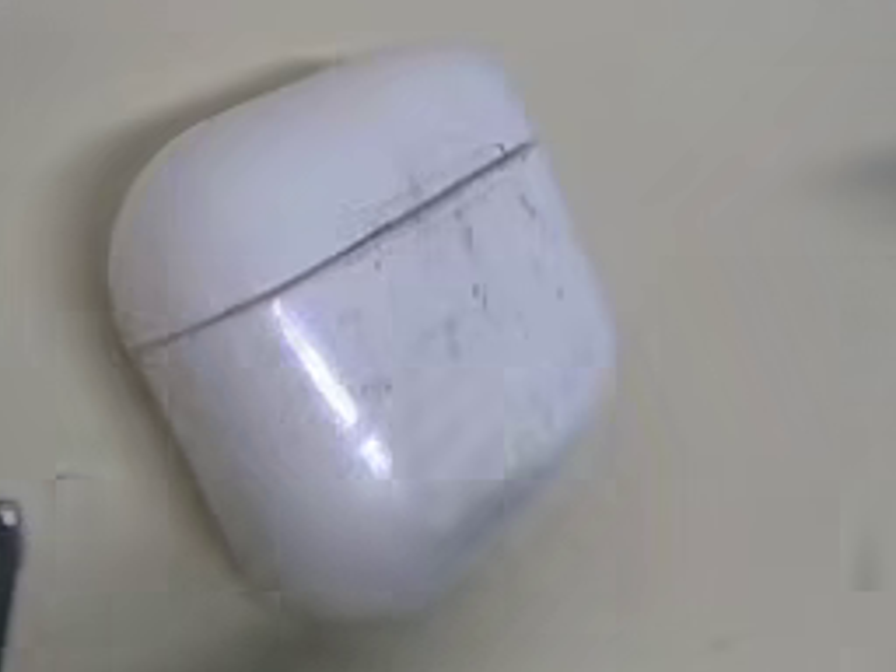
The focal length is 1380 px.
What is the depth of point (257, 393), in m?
0.103
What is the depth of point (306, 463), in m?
0.104
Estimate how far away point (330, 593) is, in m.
0.110
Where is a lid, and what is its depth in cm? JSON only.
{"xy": [264, 194], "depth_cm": 10.3}
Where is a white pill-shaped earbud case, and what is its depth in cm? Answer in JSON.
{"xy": [358, 299], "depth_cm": 10.6}
